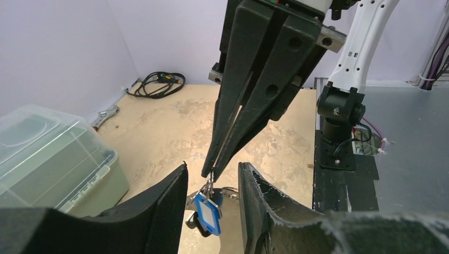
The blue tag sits 46 millimetres from the gripper's fingertips.
